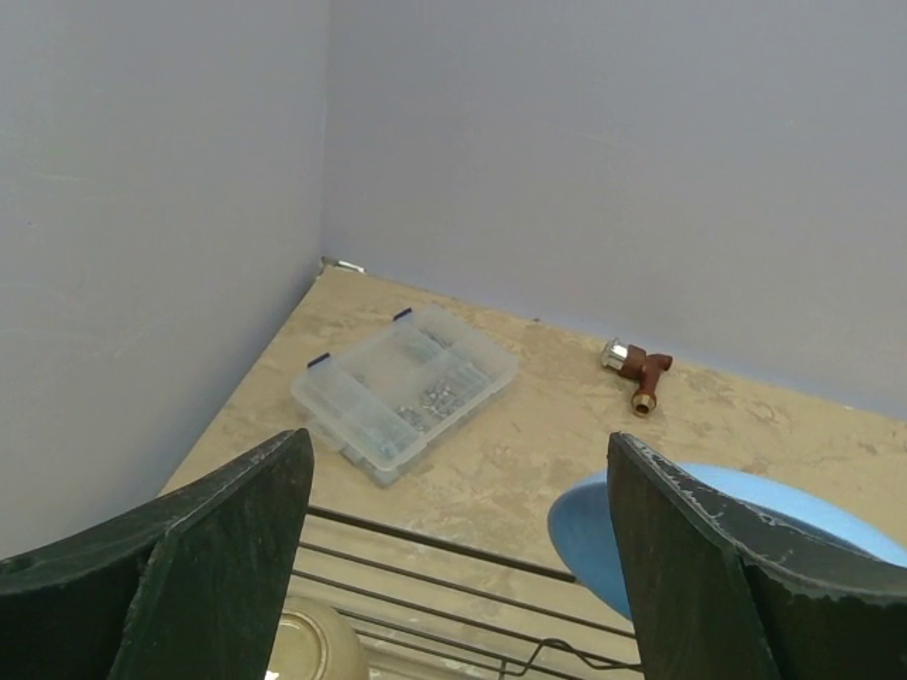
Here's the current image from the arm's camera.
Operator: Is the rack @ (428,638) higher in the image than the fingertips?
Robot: no
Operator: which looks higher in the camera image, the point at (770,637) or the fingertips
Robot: the fingertips
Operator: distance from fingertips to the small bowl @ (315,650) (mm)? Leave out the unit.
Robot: 283
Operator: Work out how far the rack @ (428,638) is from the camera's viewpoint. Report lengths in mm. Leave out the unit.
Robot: 463
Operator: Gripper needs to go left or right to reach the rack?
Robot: left
